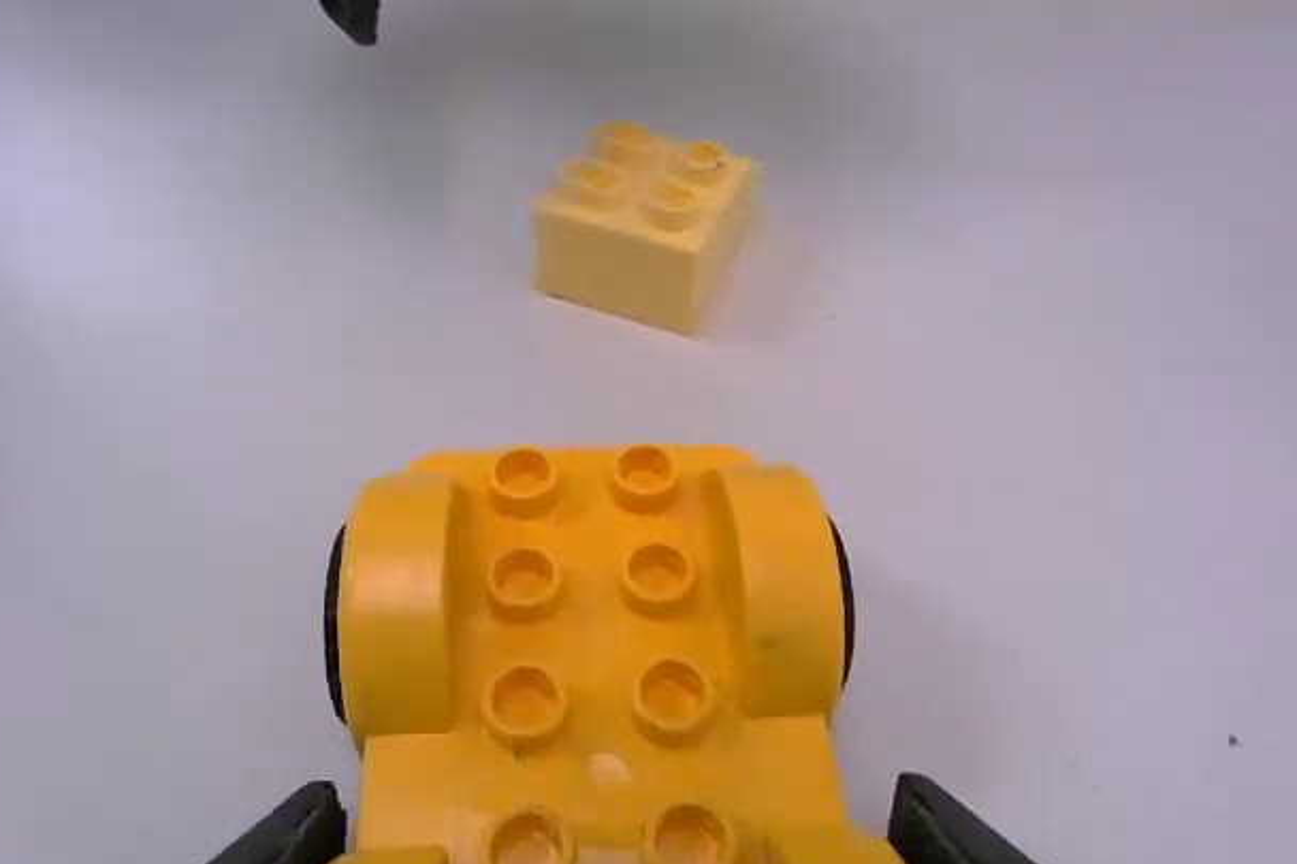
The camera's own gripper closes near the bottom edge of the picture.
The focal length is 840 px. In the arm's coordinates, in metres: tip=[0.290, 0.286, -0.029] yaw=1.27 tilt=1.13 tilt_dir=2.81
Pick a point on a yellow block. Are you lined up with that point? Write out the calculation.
Yellow block: at (641, 222)
Spot straight below the gripper: (623, 828)
Error right in the image ~ 0.003 m
Error up in the image ~ 0.108 m
Image right, in the arm's axes = (cos(yaw), sin(yaw)) = (cos(1.27), sin(1.27)) = (0.296, 0.955)
Image up, in the arm's axes = (-sin(yaw), cos(yaw)) = (-0.955, 0.296)
Move = error right * image right + error up * image up = 0.003 * (0.296, 0.955) + 0.108 * (-0.955, 0.296) = (-0.102, 0.035) m
New position = tip + move = (0.290, 0.286) + (-0.102, 0.035) = (0.188, 0.321) m
Length of the move = sqrt((-0.102)**2 + 0.035**2) = 0.108 m
Lined up (within 0.02 m)? 0.108 >= 0.02, so no
